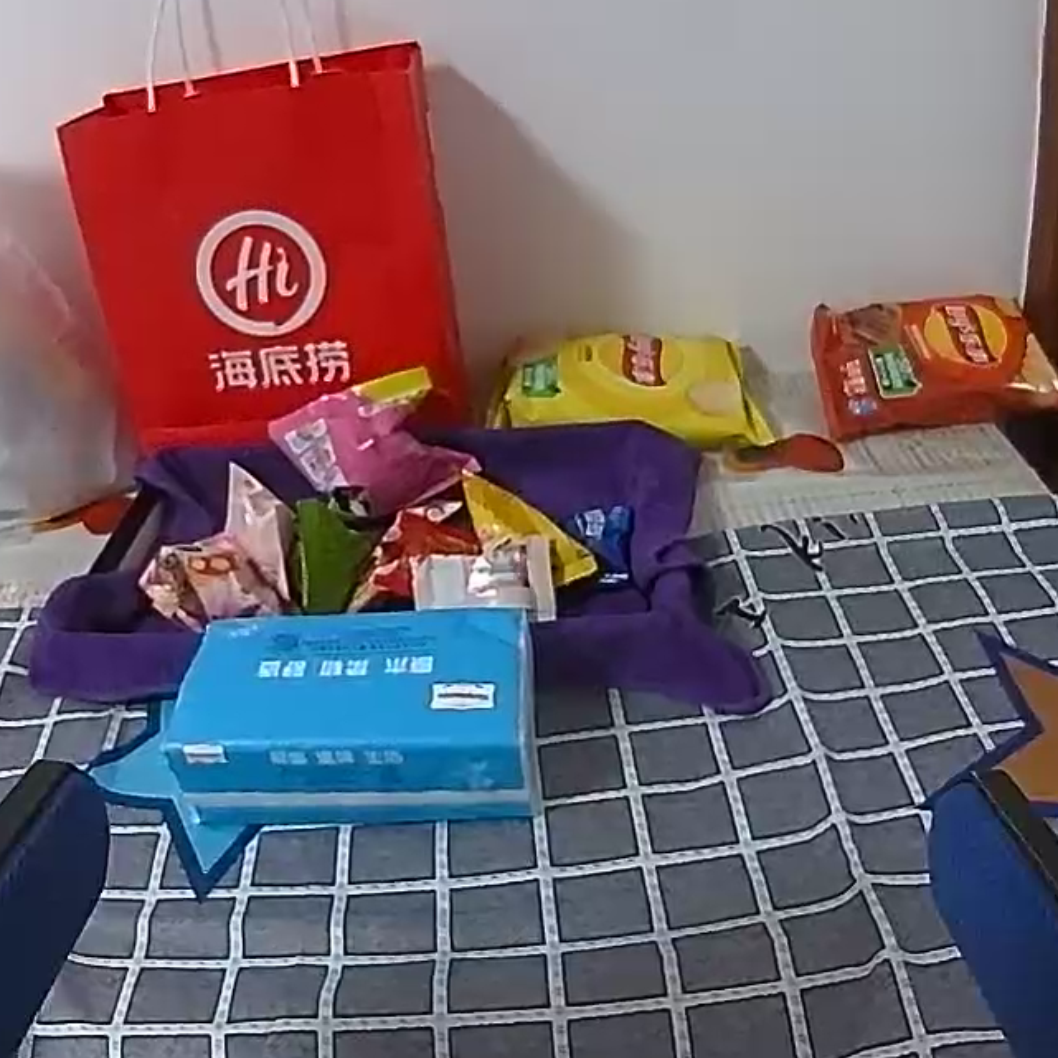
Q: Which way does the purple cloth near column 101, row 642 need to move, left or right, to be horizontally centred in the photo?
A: Right.
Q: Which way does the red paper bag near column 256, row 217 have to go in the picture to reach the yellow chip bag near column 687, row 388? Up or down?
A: Down.
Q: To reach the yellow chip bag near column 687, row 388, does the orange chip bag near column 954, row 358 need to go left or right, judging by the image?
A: Left.
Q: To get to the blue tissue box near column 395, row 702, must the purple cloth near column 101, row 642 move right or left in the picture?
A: Right.
